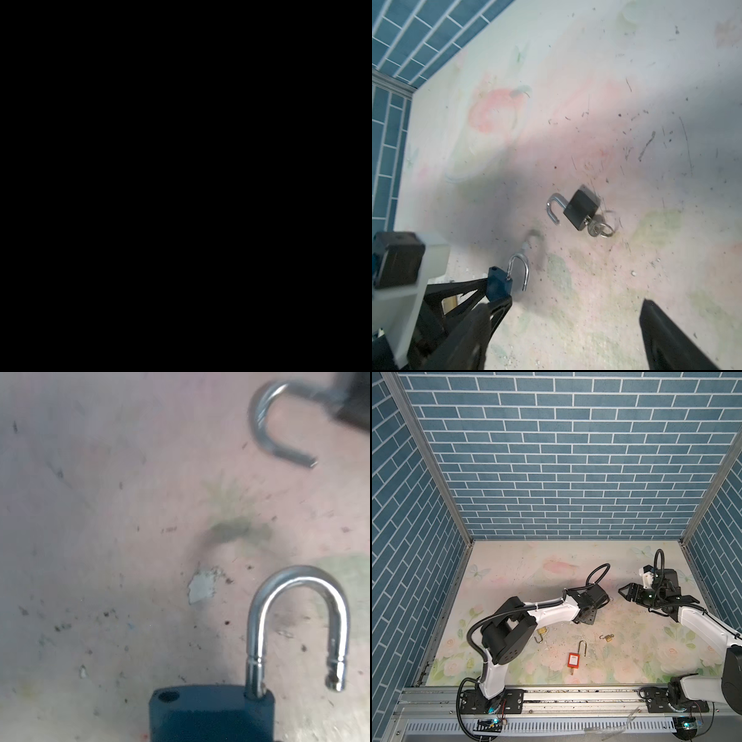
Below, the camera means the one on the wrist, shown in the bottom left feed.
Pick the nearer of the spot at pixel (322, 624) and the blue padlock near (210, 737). The closer one is the blue padlock near (210, 737).
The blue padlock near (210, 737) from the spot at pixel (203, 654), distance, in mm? It comes to 41 millimeters.
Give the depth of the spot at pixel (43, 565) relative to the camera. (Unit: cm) 12.9 centimeters.
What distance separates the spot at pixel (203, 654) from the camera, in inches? Roughly 4.6 inches.
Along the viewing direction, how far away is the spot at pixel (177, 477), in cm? Roughly 12.3 centimeters from the viewpoint.
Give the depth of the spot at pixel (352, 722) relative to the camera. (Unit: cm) About 10.5 centimeters from the camera.
